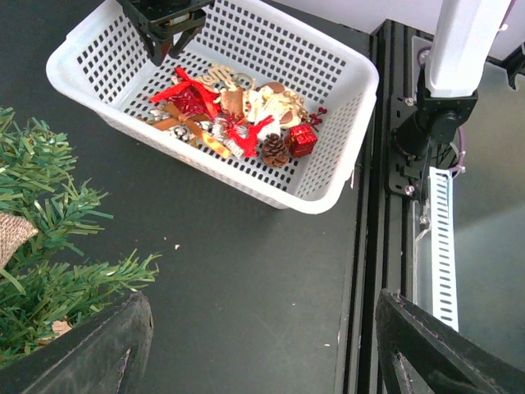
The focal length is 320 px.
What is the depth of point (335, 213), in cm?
46.6
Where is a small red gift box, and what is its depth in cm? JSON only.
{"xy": [301, 139], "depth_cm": 44.9}
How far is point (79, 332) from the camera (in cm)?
6.8
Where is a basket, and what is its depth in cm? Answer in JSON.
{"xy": [101, 67], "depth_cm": 39.7}
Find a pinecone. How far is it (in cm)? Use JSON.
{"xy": [274, 153], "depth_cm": 45.2}
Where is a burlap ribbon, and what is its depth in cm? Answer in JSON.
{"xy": [17, 230], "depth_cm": 13.2}
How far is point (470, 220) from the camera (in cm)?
51.7
